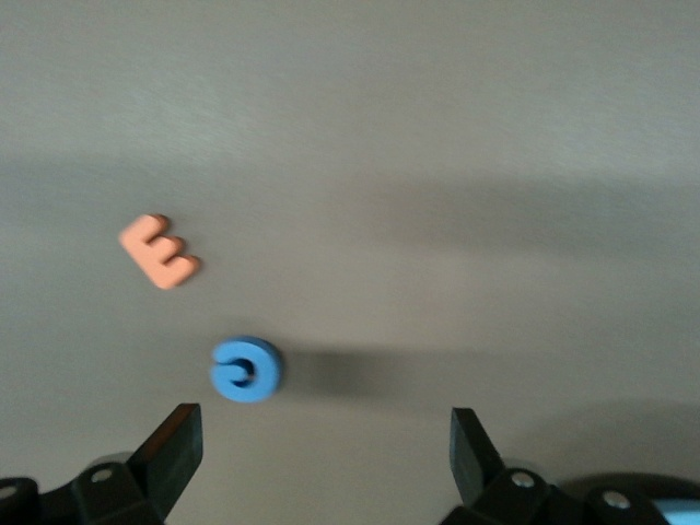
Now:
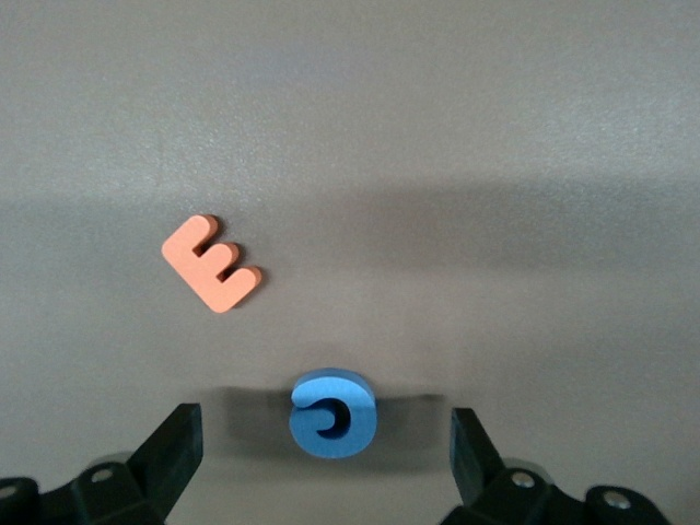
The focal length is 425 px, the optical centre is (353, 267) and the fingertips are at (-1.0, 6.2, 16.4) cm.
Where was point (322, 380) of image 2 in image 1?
[238, 344]
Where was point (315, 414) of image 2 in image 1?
[229, 368]
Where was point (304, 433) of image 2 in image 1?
[221, 382]
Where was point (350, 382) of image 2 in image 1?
[259, 348]
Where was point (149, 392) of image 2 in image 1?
[97, 345]
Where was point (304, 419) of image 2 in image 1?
[221, 371]
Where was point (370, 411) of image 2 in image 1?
[272, 370]
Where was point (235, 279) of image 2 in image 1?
[177, 265]
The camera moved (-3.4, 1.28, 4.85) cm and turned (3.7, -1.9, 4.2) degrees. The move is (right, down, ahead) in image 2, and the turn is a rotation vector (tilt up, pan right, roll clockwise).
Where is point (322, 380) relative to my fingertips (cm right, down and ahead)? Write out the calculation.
Match in image 1: (238, 344)
Lens distortion: small
With the camera's turn undone = (238, 344) rotated by (-3.7, 1.9, -4.2) degrees = (258, 380)
Parallax in x = 258 - 322 = -64 px
Pixels from centre = 258 - 353 = -95 px
Depth = (focal length * move right - pixels from centre * move ahead) / parallax = (425 * (-3.4) - (-95) * 4.85) / (-64) = (-1445 - (-460.75)) / (-64) = -984.25 / (-64) = 15.4 cm
Right of the camera = (x - centre x) * depth / focal length = (322 - 353) * 15.4 / 425 = -1.1 cm
Down from the camera = (y - centre y) * depth / focal length = (380 - 267) * 15.4 / 425 = 4.1 cm
Offset = (right, down, depth) - fingertips = (-1.1, 4.1, 15.4) - (-1.0, 6.2, 16.4) = (-0.1, -2.1, -1.0) cm
Between the fingers? no
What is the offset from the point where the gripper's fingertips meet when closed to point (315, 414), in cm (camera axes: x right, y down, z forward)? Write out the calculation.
Match in image 1: (229, 368)
Lens distortion: small
With the camera's turn undone = (229, 368) rotated by (-3.7, 1.9, -4.2) degrees = (251, 405)
Parallax in x = 251 - 315 = -64 px
Pixels from centre = 251 - 353 = -102 px
Depth = (focal length * move right - pixels from centre * move ahead) / parallax = (425 * (-3.4) - (-102) * 4.85) / (-64) = (-1445 - (-494.7)) / (-64) = -950.3 / (-64) = 14.8 cm
Right of the camera = (x - centre x) * depth / focal length = (315 - 353) * 14.8 / 425 = -1.3 cm
Down from the camera = (y - centre y) * depth / focal length = (414 - 267) * 14.8 / 425 = 5.1 cm
Offset = (right, down, depth) - fingertips = (-1.3, 5.1, 14.8) - (-1.0, 6.2, 16.4) = (-0.3, -1.1, -1.6) cm
Between the fingers? maybe
